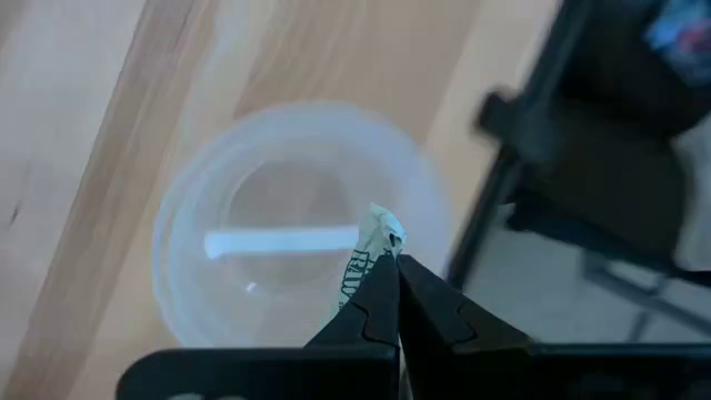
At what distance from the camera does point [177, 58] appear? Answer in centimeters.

Looks like 14.9cm.

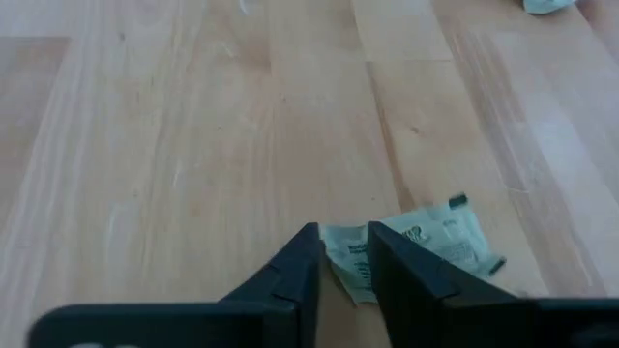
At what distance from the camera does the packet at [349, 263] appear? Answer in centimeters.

Looks like 10.8cm.

